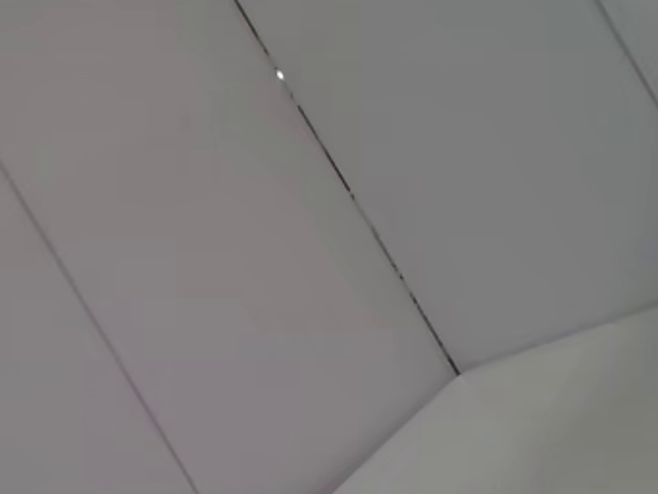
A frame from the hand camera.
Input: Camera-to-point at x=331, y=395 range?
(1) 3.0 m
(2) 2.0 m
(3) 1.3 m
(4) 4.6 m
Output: (3) 1.3 m
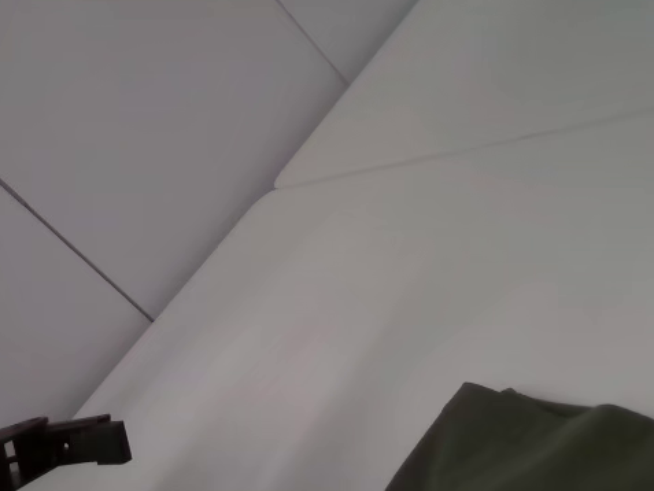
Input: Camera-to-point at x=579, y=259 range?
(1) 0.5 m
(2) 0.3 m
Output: (1) 0.5 m
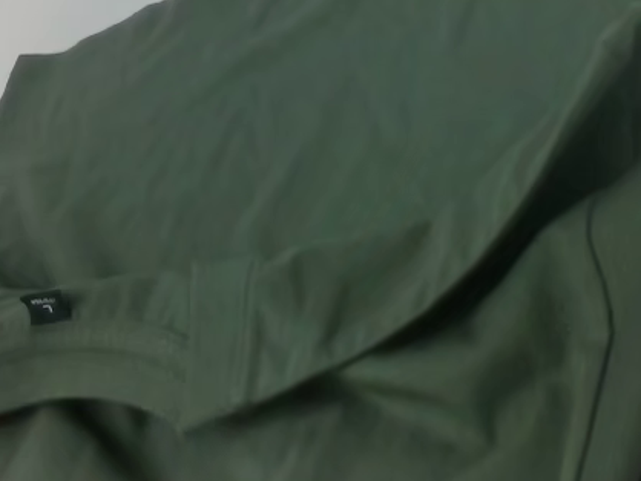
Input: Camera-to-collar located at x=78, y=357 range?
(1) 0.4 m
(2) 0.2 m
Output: (1) 0.4 m
